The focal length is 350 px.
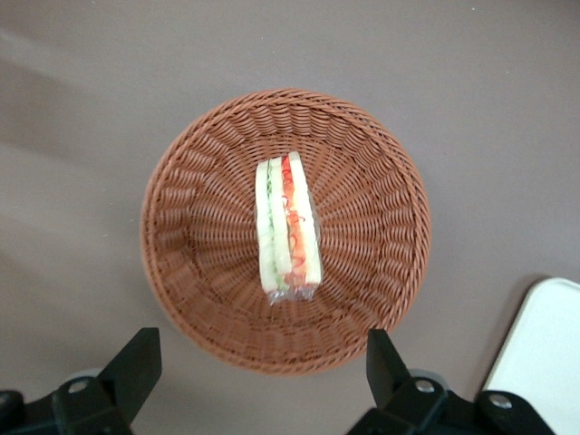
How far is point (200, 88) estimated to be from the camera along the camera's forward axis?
0.387m

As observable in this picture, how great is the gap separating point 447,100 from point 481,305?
0.246 metres

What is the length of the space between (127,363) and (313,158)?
30.0 cm

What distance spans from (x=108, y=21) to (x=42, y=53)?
8.0cm

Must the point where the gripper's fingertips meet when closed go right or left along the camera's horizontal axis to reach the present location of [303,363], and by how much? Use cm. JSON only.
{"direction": "right", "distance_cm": 2.3}

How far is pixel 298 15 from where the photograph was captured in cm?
38.0

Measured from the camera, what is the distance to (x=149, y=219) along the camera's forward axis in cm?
34.9

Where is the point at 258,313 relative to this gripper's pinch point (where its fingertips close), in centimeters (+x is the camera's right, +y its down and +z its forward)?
(-2.7, 5.2, 24.0)

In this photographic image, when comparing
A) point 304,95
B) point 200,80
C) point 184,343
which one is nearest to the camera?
point 304,95

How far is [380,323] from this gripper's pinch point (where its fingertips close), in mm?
231

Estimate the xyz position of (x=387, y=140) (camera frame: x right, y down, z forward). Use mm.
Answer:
(92, -80, 341)

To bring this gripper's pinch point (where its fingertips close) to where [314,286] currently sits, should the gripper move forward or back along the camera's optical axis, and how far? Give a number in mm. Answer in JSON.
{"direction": "forward", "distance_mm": 123}

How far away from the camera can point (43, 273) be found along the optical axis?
0.408 m

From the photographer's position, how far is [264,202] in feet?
1.084

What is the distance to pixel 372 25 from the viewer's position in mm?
382

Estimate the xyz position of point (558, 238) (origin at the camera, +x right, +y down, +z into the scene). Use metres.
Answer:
(0.315, 0.020, 0.413)

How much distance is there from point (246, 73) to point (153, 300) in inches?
11.06

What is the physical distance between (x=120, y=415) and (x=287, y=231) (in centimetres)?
22.4

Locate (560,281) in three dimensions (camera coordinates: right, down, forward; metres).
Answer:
(0.318, 0.070, 0.414)

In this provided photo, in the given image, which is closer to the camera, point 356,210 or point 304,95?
point 304,95

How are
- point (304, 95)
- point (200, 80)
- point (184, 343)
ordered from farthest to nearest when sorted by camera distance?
point (184, 343)
point (200, 80)
point (304, 95)

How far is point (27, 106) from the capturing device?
0.386m

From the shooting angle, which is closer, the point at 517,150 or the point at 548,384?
the point at 517,150

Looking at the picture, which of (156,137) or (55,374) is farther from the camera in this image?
(55,374)

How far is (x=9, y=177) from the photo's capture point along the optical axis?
1.293 ft

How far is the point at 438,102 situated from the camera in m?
0.392

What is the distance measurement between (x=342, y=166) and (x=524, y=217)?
0.740ft
